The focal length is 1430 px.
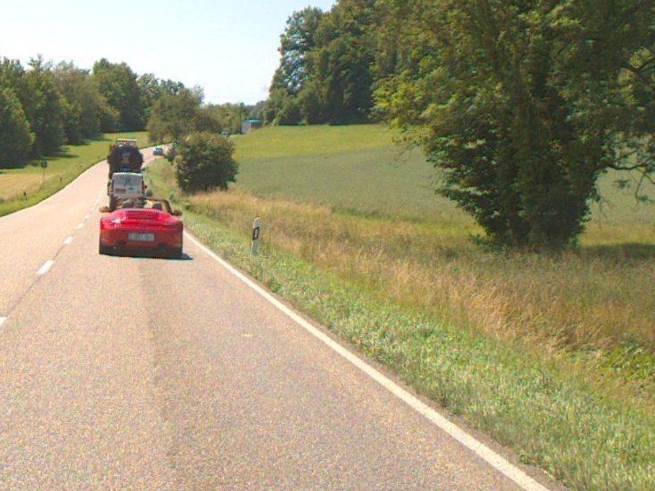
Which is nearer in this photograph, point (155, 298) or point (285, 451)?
point (285, 451)

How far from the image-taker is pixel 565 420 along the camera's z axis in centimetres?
923

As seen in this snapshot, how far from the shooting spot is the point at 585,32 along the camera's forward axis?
2281 inches

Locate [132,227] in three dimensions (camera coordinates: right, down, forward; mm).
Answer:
(-4097, -358, 29881)

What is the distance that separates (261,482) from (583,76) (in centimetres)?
4995

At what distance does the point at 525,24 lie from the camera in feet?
205

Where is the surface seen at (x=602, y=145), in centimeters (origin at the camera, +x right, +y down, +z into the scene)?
(1118, -394, 6016)

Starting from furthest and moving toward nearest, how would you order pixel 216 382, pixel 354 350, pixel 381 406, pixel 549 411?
pixel 354 350 → pixel 216 382 → pixel 381 406 → pixel 549 411

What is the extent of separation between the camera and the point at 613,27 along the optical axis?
5986cm

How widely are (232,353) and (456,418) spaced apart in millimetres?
3775

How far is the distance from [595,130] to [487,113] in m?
9.48

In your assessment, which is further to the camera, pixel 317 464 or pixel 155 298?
pixel 155 298

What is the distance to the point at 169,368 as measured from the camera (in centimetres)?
1221

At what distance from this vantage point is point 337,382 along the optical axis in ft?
39.3

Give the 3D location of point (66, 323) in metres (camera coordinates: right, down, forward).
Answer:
(-2.88, 0.84, 15.67)

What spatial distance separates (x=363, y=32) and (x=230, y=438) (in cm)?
5617

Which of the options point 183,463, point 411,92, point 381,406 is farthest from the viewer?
point 411,92

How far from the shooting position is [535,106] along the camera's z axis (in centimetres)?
5998

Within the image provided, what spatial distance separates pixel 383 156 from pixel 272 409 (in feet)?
184

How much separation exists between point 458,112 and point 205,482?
53284 mm

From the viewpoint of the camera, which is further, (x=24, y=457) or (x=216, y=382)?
(x=216, y=382)

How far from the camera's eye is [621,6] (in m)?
59.9

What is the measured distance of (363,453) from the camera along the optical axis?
8.62 m
